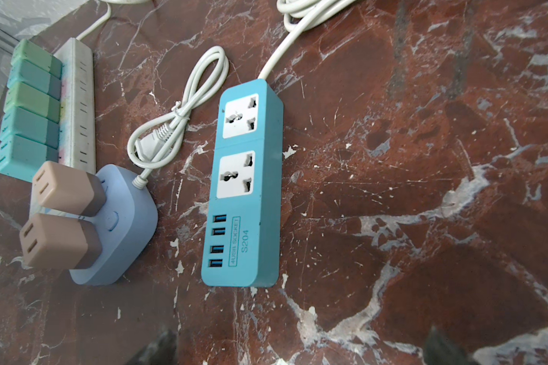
Prompt: If someone wrongly assumed the blue power strip at pixel 246,202 and the long white power strip at pixel 77,97 were equally far from the camera, would they overestimate or underestimate how big the blue power strip at pixel 246,202 is compared with the long white power strip at pixel 77,97?
Response: overestimate

Prompt: To crop away whatever lies beyond the long white power strip at pixel 77,97, on the side opposite the blue power strip at pixel 246,202, which edge of the image would you trim, left or right?
Response: left

Prompt: If you pan a magnifier upward starting at the photo's bottom edge, which of the round pale-blue adapter at pixel 129,237 or the long white power strip at pixel 77,97 does it pass over first?
Response: the round pale-blue adapter

Prompt: Suppose the picture is reflected across a vertical line. Would the round pale-blue adapter at pixel 129,237 then sit to the right or left of the blue power strip at pixel 246,202?
Response: right

Prompt: Would the long white power strip at pixel 77,97 need a longer hook than the round pale-blue adapter at pixel 129,237 to pull it in to the camera?
Response: yes

Prompt: Which way should the round pale-blue adapter at pixel 129,237 slide to get closer to the centre of the photo, left or right?
Response: right

